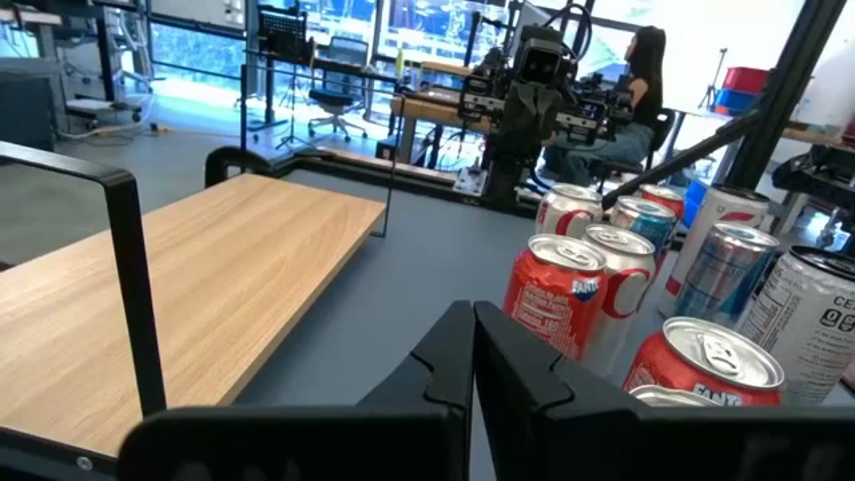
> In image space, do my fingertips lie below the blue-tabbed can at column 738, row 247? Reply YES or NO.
YES.
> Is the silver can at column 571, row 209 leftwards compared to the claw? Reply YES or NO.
NO
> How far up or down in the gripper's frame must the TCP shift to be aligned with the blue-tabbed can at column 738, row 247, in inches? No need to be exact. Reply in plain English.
The gripper's vertical error to the blue-tabbed can at column 738, row 247, expressed in its own frame, is 3 inches down.
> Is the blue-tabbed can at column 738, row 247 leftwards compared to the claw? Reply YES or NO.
NO
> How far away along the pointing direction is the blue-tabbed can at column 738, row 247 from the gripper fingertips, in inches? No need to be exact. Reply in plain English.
The remaining forward travel before the fingers are even with the blue-tabbed can at column 738, row 247 is 10 inches.
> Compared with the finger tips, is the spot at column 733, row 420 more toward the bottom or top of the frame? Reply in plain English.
The spot at column 733, row 420 is nearer the bottom of the frame than the finger tips.
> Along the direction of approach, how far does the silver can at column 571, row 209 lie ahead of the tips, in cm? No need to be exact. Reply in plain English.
In the gripper's forward direction, the gap from the tips to the silver can at column 571, row 209 measures 33 centimeters.
